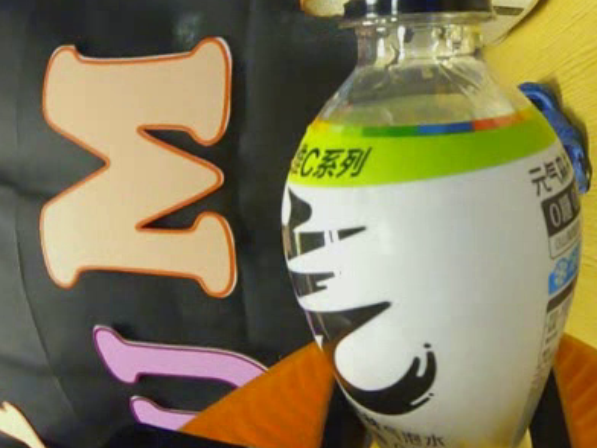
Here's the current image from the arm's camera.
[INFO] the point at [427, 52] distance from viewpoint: 86mm
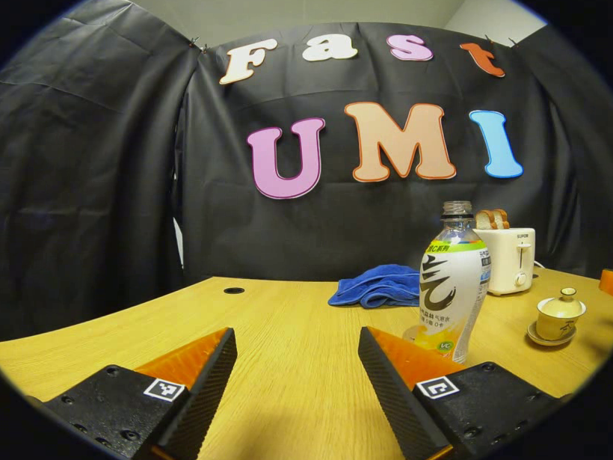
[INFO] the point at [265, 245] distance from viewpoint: 894mm
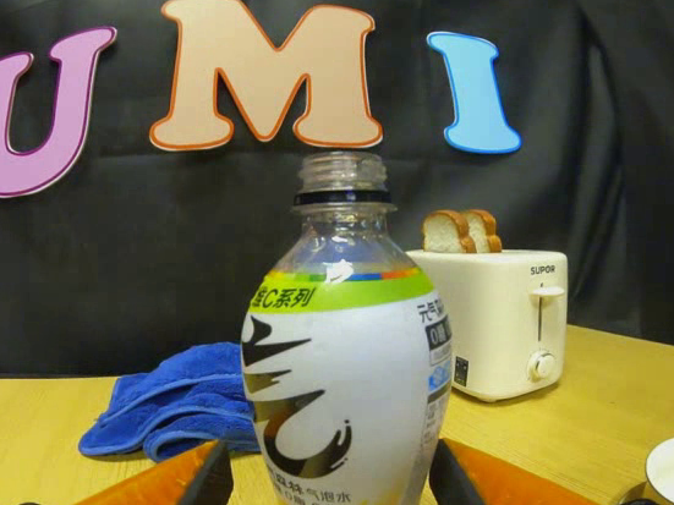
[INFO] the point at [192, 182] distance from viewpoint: 593mm
